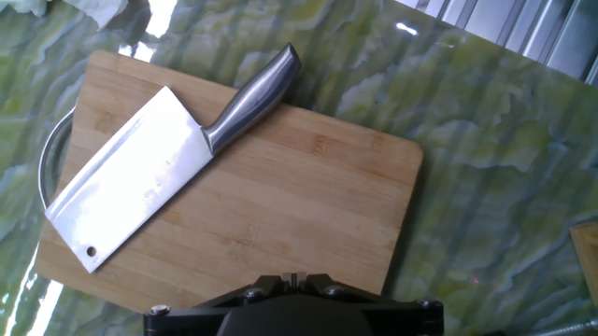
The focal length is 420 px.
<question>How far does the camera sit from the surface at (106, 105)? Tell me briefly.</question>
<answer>16.4 inches, roughly.</answer>
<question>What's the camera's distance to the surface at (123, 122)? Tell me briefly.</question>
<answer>That's 16.4 inches.</answer>
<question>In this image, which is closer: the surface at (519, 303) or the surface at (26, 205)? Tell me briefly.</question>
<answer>The surface at (519, 303), by the look of it.</answer>
